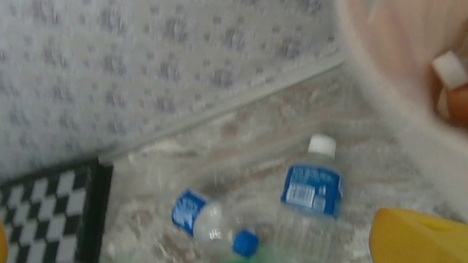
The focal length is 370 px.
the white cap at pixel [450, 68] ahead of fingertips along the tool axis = 8.8 in.
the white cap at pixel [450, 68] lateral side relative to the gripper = Right.
